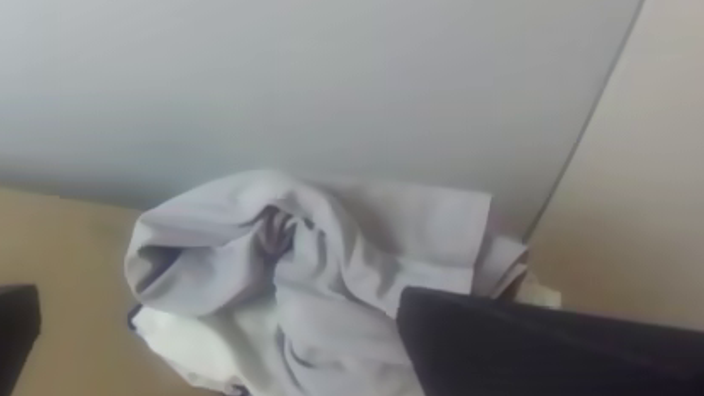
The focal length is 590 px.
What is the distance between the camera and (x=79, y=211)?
1.741 feet

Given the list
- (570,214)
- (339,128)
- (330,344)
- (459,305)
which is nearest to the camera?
(459,305)

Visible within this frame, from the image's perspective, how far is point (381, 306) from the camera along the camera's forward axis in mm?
316

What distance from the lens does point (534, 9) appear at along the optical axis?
2.196ft

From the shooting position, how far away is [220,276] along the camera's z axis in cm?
34.2

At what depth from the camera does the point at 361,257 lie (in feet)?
1.069

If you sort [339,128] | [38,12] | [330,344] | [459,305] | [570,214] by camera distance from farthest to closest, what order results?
1. [570,214]
2. [339,128]
3. [38,12]
4. [330,344]
5. [459,305]

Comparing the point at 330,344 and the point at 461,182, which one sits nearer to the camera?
the point at 330,344

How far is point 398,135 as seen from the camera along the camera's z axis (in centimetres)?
73.0

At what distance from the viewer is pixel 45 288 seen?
438mm

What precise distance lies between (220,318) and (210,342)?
0.016 m

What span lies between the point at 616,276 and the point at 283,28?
2.212ft

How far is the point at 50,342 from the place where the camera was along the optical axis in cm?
40.0

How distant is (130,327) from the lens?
406 millimetres

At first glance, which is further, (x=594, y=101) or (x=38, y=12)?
(x=594, y=101)

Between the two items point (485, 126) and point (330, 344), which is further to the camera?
point (485, 126)

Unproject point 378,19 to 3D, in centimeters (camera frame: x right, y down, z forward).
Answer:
(3.3, -19.5, 62.6)

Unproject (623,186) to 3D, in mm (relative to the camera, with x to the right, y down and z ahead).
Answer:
(416, -11, 823)

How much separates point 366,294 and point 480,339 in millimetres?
235

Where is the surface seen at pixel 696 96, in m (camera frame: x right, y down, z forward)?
(0.511, -0.132, 0.736)

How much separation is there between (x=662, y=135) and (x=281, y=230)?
672 millimetres

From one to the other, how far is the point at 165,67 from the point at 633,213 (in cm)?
70.7

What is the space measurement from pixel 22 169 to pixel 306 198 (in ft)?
1.531
